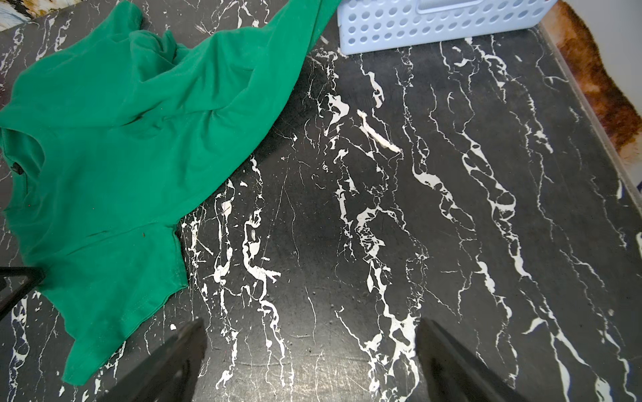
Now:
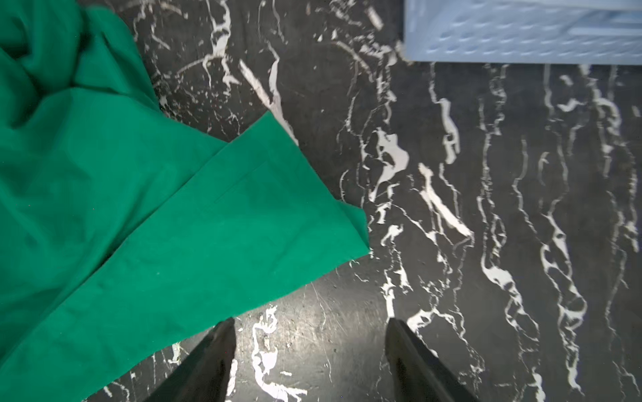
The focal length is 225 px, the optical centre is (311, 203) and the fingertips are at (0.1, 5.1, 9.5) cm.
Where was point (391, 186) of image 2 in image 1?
[338, 125]
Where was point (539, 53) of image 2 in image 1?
[422, 33]
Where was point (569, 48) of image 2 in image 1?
[436, 25]
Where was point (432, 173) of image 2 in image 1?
[366, 114]
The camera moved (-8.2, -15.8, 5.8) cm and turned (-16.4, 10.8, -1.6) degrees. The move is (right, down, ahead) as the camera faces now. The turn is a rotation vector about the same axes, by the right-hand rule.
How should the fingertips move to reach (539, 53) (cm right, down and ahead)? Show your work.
In image 1: (422, 33)
Lens distortion: small
Without the rotation = (422, 33) rotated by (16.4, -10.8, 1.6) degrees = (405, -72)
Disparity in x = 405 - 539 = -134 px
Pixels from centre = 405 - 311 = 94 px
Depth = (focal length * move right - pixels from centre * move ahead) / disparity = (225 * (-8.2) - 94 * 5.8) / (-134) = (-1845 - 545.2) / (-134) = -2390.2 / (-134) = 17.8 cm
Right of the camera ~ 18.1 cm
Down from the camera ~ -11.1 cm
Offset = (right, down, depth) - fingertips = (18.1, -11.1, 17.8) - (0.1, 5.1, 9.5) = (18.0, -16.2, 8.3) cm
Between the fingers? no
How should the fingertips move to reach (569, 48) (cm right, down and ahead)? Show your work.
In image 1: (436, 25)
Lens distortion: small
Without the rotation = (436, 25) rotated by (16.4, -10.8, 1.6) degrees = (422, -80)
Disparity in x = 422 - 569 = -147 px
Pixels from centre = 422 - 311 = 111 px
Depth = (focal length * move right - pixels from centre * move ahead) / disparity = (225 * (-8.2) - 111 * 5.8) / (-147) = (-1845 - 643.8) / (-147) = -2488.8 / (-147) = 16.9 cm
Right of the camera ~ 19.4 cm
Down from the camera ~ -10.9 cm
Offset = (right, down, depth) - fingertips = (19.4, -10.9, 16.9) - (0.1, 5.1, 9.5) = (19.3, -16.0, 7.4) cm
Between the fingers? no
